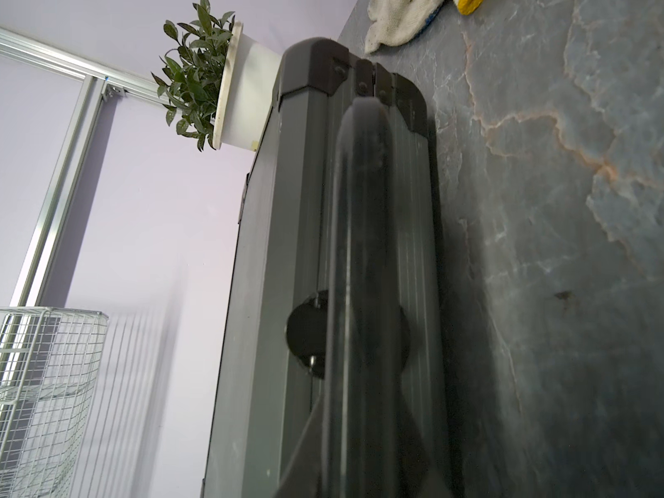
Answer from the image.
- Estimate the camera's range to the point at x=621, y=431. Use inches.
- 3.3 in
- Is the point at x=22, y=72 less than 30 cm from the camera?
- No
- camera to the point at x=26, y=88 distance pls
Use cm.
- 57.4 cm
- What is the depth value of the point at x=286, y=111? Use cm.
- 13.9 cm
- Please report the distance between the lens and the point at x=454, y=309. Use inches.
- 6.0 in
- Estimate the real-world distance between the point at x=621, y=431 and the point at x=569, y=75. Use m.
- 0.130 m
